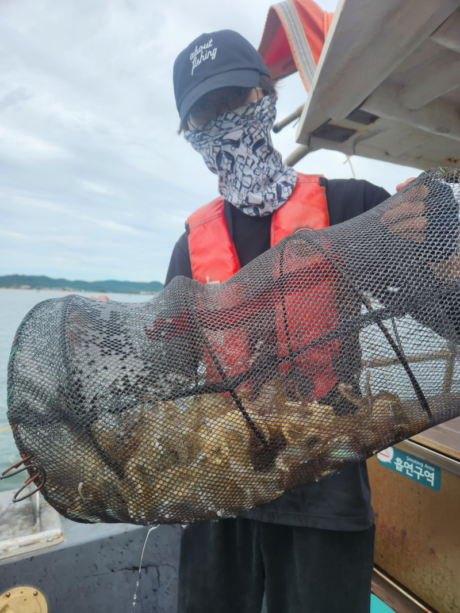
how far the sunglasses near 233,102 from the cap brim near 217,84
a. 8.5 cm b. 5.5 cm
b. 5.5 cm
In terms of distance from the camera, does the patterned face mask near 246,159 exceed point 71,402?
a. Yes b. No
a. Yes
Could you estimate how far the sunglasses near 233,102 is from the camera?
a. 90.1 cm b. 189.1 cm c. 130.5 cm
a. 90.1 cm
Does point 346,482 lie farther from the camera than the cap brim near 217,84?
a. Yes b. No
b. No
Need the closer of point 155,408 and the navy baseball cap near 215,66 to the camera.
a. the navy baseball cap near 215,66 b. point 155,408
b. point 155,408
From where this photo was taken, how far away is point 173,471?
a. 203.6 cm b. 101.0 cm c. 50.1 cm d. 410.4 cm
c. 50.1 cm
